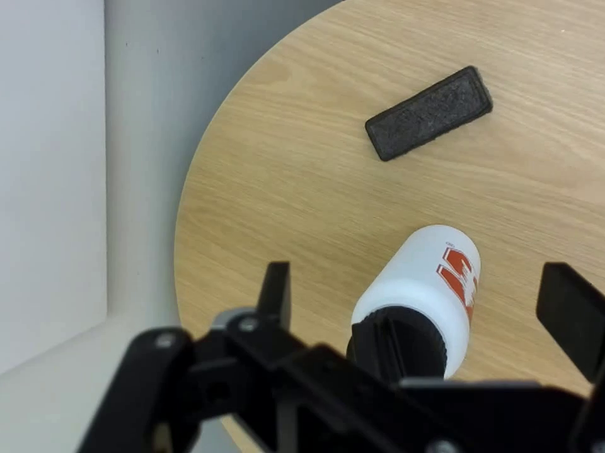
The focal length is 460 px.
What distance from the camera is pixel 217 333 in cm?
12.0

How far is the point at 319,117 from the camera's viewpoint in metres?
0.54

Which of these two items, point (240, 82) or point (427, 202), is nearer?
point (427, 202)

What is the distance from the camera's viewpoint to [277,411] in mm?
99

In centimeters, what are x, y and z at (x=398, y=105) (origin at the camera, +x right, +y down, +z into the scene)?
(10.1, -12.8, 48.2)

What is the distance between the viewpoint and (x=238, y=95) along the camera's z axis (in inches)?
22.49

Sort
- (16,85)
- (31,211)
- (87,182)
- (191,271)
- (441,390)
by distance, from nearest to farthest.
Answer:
1. (441,390)
2. (16,85)
3. (31,211)
4. (87,182)
5. (191,271)

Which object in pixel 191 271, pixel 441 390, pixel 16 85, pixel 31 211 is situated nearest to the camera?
pixel 441 390

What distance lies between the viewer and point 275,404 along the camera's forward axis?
0.328 ft

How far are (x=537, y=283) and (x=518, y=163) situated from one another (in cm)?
13.1

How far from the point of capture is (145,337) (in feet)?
0.36

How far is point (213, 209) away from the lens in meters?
0.62

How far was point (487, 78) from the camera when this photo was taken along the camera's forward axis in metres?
0.46

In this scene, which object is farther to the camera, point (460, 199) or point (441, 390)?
point (460, 199)

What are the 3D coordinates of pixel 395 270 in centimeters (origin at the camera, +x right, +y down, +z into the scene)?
(7.5, 3.5, 36.9)

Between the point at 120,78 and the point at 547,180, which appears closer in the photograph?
the point at 547,180

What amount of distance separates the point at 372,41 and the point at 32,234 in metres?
0.40

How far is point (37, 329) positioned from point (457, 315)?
429mm

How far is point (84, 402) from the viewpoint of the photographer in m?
0.61

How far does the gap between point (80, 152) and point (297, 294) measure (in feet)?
0.99

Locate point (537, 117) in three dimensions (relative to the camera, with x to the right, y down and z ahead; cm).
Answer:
(23.4, -10.9, 44.9)

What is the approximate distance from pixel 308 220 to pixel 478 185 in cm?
20.4

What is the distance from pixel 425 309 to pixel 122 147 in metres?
0.42
